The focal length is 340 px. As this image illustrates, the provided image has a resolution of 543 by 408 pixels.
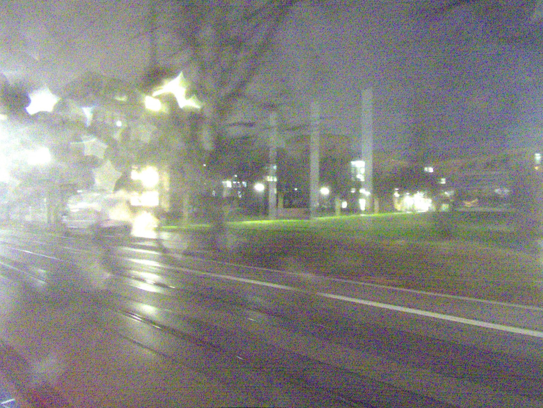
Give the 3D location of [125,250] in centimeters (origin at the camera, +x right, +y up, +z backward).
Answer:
(-600, -185, -1351)

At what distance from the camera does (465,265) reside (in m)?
7.39

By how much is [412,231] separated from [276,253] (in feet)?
41.8

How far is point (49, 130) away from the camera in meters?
59.2

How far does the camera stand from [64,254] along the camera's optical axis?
11619 millimetres

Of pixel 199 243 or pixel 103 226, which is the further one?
pixel 103 226

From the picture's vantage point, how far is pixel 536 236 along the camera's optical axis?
11.1 meters

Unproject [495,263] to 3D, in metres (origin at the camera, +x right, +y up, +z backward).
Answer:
(4.52, -1.17, -7.19)

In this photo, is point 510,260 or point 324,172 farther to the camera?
point 324,172

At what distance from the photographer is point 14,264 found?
9.16 meters

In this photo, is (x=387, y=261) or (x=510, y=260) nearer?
(x=510, y=260)

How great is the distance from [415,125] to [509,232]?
1215 cm

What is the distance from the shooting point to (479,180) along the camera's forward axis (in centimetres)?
1402

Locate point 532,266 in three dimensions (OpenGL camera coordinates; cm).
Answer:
(505, -117, -694)

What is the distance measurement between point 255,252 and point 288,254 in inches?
50.9

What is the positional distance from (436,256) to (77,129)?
57.0 m

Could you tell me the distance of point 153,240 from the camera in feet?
55.0

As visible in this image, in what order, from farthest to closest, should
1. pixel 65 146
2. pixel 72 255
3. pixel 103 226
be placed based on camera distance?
pixel 65 146 > pixel 103 226 > pixel 72 255

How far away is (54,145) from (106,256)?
5778 cm

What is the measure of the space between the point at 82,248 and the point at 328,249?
1028 centimetres

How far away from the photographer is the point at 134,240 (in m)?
16.2

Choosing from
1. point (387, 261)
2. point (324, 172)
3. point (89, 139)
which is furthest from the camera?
point (89, 139)

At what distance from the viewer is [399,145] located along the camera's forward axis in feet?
89.3
